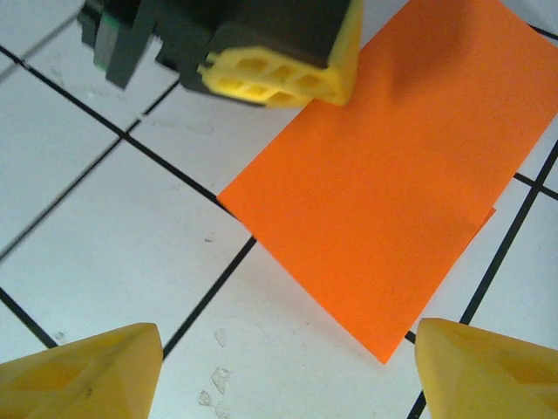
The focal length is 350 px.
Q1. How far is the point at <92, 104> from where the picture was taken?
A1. From the viewpoint of this photo, the point at <92, 104> is 8.2 in away.

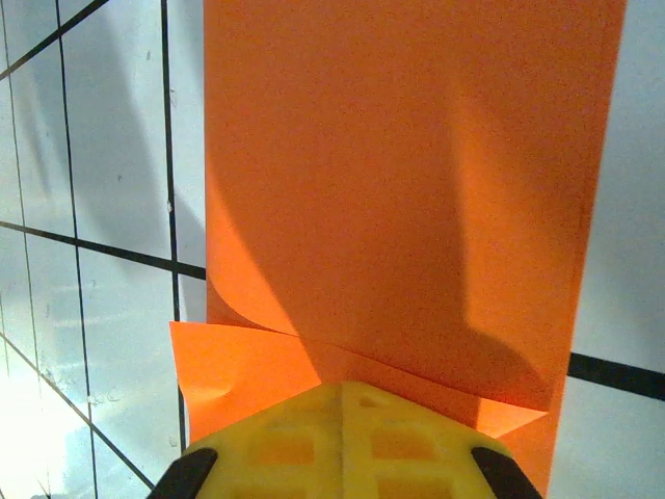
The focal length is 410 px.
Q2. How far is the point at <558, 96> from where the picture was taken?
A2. From the viewpoint of this photo, the point at <558, 96> is 2.4 in away.

